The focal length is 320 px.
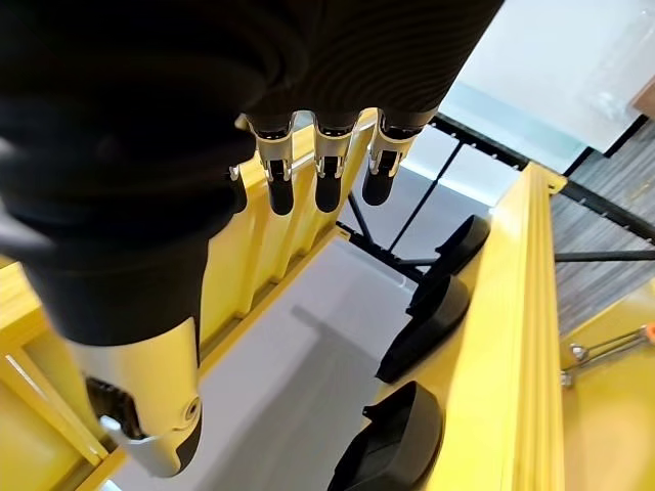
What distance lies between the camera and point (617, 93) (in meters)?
1.306

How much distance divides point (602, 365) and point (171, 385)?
0.879 m

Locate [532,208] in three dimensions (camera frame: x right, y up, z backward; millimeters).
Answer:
(364, 89, -534)

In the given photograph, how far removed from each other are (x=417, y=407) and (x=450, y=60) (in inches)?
13.87

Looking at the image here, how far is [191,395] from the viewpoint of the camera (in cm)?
7.8

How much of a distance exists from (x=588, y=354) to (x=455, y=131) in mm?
570

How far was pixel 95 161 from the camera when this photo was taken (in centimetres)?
4.7

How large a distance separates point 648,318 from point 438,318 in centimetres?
49.2

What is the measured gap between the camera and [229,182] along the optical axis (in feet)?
0.211

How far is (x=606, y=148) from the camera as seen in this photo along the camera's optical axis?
1.451 m

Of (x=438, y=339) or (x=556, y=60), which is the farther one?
(x=556, y=60)

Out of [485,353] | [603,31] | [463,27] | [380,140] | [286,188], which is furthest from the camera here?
[603,31]

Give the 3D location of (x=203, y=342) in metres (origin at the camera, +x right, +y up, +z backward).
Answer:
(-0.231, -0.172, -0.696)

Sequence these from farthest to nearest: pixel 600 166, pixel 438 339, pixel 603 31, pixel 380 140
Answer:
pixel 600 166, pixel 603 31, pixel 438 339, pixel 380 140

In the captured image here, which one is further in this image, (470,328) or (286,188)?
(470,328)

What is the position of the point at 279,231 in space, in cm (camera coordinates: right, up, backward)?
(-6.6, 6.4, -67.8)

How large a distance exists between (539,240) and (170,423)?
1.758 feet

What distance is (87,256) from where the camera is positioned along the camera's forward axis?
0.050m

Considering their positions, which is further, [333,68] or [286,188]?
[286,188]

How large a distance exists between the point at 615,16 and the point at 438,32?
186.6 cm

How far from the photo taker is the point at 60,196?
49mm

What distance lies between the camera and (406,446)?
32.4 cm

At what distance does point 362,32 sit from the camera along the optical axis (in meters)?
0.065
